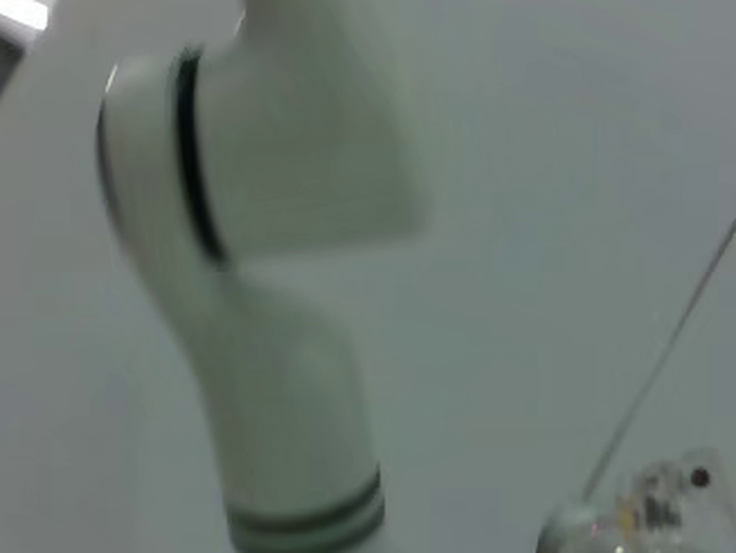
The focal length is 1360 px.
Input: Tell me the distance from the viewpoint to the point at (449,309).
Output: Approximately 74.0 centimetres.
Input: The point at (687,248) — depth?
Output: Roughly 74.9 centimetres from the viewpoint.
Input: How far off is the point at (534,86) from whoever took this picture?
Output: I'd estimate 75.9 centimetres.
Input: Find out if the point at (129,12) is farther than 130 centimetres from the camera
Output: No
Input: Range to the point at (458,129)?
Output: Looks like 75.4 centimetres.
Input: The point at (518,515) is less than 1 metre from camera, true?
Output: Yes
